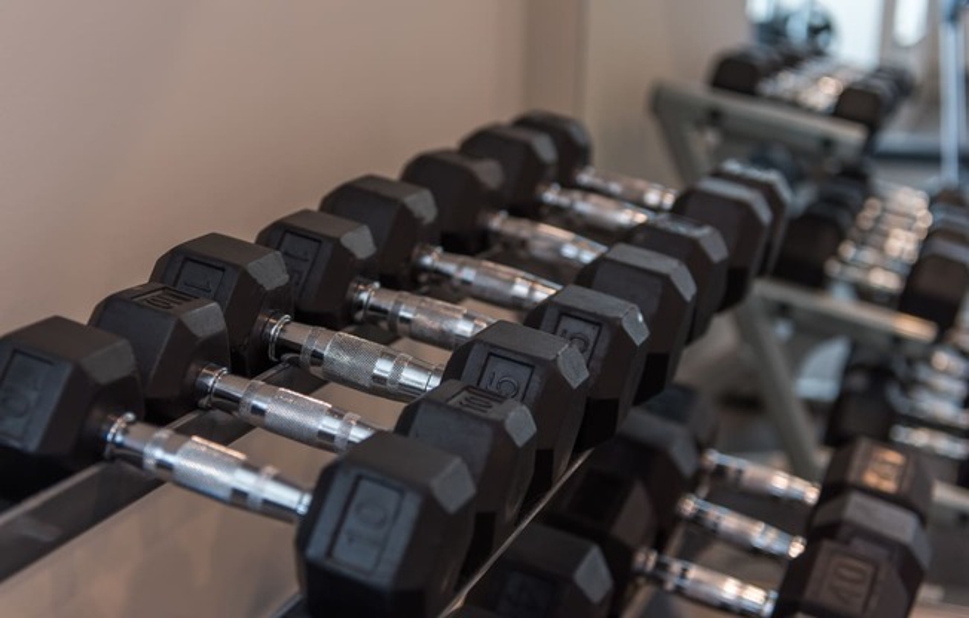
**Question:** How far from the camera would you say the point at column 305, row 23 is (inches)?
**Answer:** about 53.4 in

**Question:** Distance of the knurled grip located at column 367, row 366 from the lens (inches)?
**Answer:** about 42.3 in

**Question:** How much distance lies between the hexagonal dumbbell head located at column 480, row 450 and the silver metal tube located at column 205, row 468, point to point (inches)?
**Answer:** about 5.7 in

**Question:** Do you think the hexagonal dumbbell head located at column 480, row 450 or the point at column 91, row 17 is closer to the camera?
**Answer:** the hexagonal dumbbell head located at column 480, row 450

**Question:** What's the range from the camera to the dumbbell located at column 314, row 422 (inches)?
**Answer:** about 39.9 in

**Question:** How long would a straight line from the dumbbell located at column 314, row 422 to the knurled grip located at column 367, row 366 be (inches)?
**Answer:** about 2.9 in

**Question:** What's the depth to the silver metal tube located at column 205, row 468 (inches)?
**Answer:** about 37.7 in

